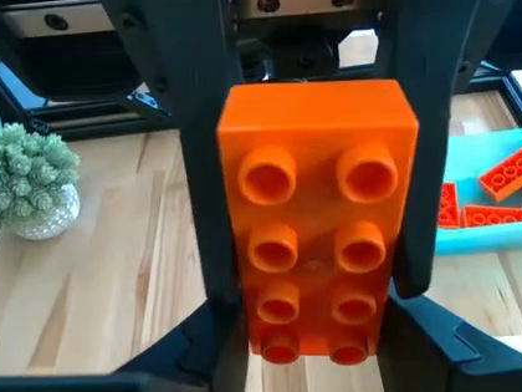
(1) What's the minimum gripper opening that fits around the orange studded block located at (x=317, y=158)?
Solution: 3.1 centimetres
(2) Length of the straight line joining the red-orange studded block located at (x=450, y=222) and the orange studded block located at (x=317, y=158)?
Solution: 42.4 centimetres
